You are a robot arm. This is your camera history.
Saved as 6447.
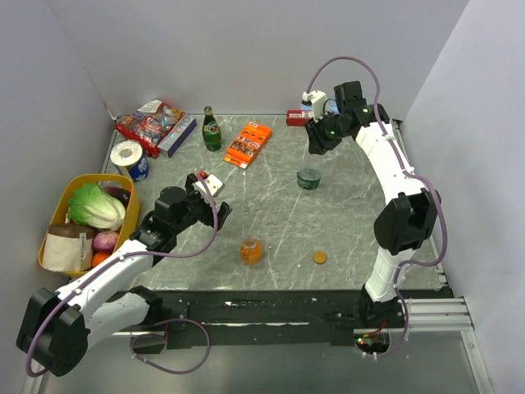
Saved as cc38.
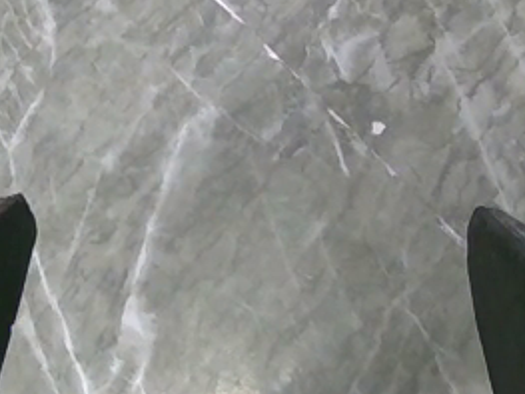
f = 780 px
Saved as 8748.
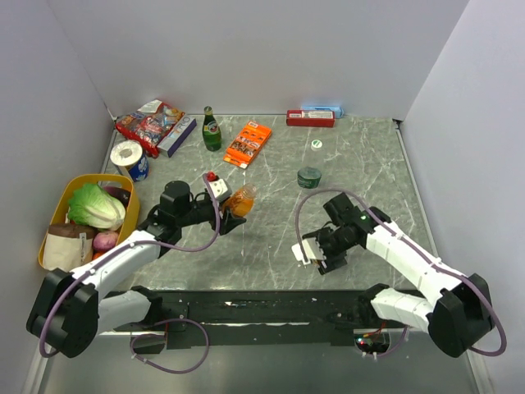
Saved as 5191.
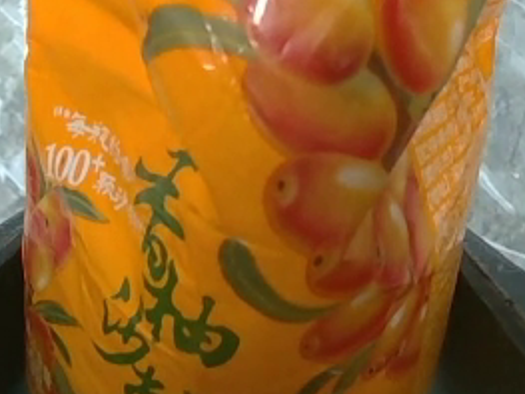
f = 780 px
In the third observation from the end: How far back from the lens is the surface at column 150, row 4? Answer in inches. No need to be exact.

14 inches

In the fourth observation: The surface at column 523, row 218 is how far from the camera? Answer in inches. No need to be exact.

12 inches

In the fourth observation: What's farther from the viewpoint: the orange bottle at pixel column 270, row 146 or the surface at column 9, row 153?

the surface at column 9, row 153

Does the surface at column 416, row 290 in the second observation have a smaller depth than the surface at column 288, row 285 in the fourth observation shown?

nope

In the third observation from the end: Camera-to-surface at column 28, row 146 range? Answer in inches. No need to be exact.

13 inches

